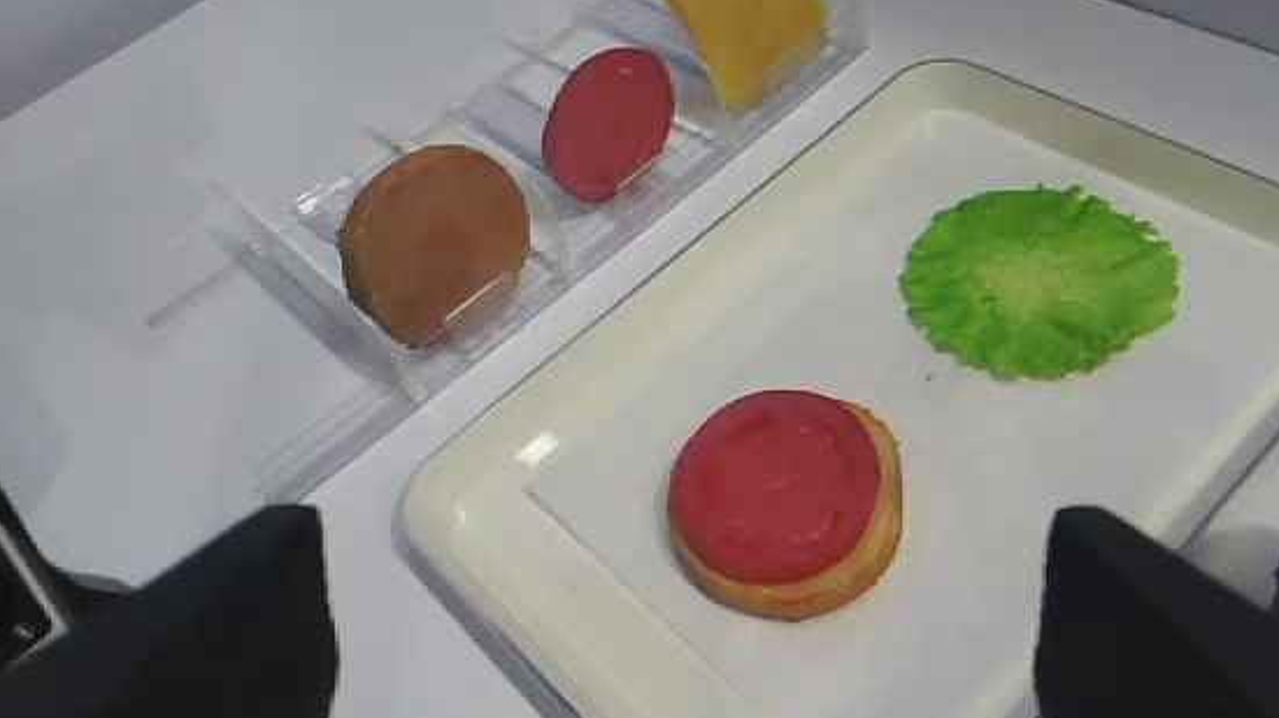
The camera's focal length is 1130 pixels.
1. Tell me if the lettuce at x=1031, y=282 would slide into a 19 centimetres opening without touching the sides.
yes
